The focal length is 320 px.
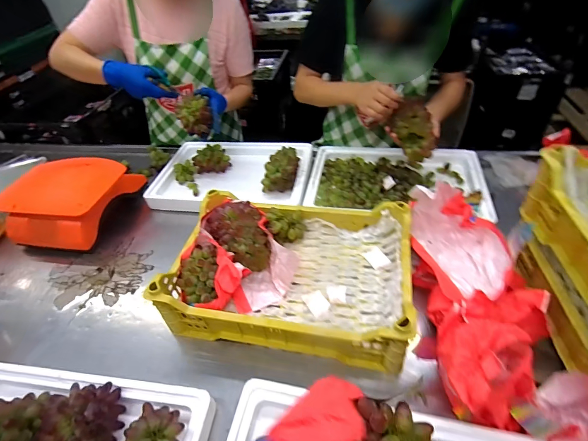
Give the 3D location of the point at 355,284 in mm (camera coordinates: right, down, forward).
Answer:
(119, 124, 622)

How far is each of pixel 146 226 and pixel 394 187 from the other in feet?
2.226

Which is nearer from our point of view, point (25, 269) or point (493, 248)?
point (493, 248)

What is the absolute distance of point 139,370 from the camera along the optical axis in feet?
1.955

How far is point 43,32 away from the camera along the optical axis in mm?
1362

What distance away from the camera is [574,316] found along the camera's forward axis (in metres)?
0.496

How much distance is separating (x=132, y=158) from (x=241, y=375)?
0.949 m

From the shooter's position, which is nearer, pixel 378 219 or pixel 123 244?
pixel 378 219

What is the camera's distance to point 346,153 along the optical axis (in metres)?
0.991

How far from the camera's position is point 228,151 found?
1013 millimetres

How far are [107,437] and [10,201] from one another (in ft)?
2.083

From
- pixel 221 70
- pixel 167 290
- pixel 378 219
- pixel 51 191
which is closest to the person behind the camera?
pixel 167 290

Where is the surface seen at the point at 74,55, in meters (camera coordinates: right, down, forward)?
(-0.588, -0.442, 0.864)

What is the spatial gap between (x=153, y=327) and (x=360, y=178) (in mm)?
621

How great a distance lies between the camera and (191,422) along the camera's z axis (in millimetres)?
487

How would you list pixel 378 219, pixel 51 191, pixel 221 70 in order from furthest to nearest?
pixel 221 70
pixel 51 191
pixel 378 219

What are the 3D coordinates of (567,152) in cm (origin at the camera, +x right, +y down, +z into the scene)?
(44.1, -10.9, 52.1)

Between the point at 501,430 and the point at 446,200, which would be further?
the point at 446,200

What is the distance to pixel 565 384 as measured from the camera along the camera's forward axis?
45.5cm

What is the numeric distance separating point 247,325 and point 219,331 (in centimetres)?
6.7

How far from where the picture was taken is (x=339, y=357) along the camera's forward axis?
0.563m

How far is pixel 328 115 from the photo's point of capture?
1041 millimetres
